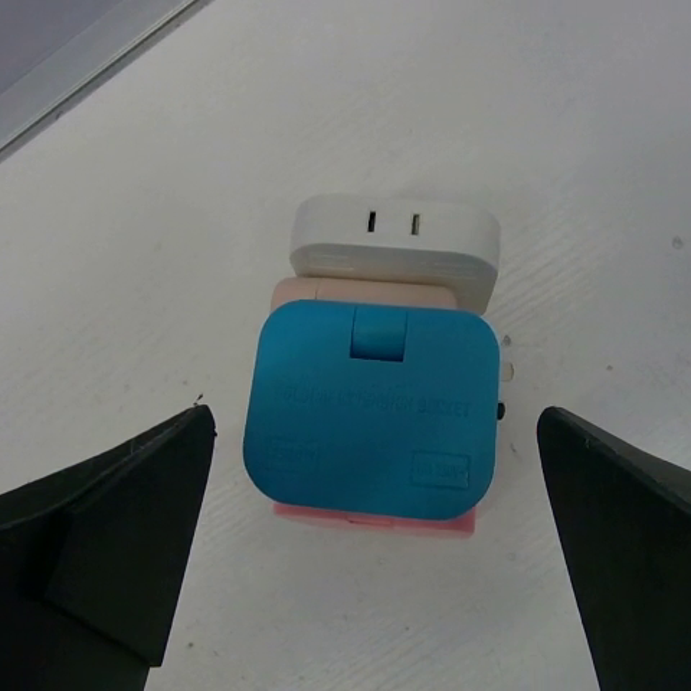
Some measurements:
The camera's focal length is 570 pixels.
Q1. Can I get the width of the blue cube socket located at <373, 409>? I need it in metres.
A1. 0.064 m

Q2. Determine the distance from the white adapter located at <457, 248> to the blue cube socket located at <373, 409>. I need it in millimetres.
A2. 54 mm

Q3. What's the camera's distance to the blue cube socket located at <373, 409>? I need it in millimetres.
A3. 144 mm

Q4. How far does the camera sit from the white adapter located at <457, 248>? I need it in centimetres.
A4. 16.2 cm

